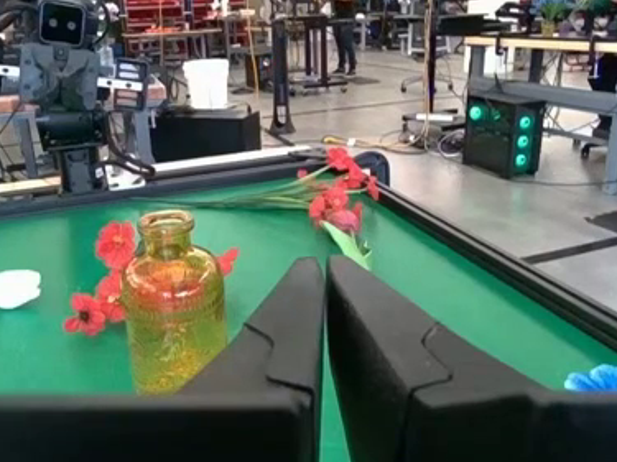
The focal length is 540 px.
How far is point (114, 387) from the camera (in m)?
0.367
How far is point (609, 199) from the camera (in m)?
2.856
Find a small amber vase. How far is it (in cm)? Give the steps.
Position in the image: (173, 278)
Opposite edges: (126, 304), (223, 298)
Apparent span = sqrt((223 - 126)**2 + (304 - 298)**2) = 97 px
Real span ~ 5.6 cm
Depth = focal length * real span / apparent span = 540 * 5.6 / 97 = 31.2 cm
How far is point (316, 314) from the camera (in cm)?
7.9
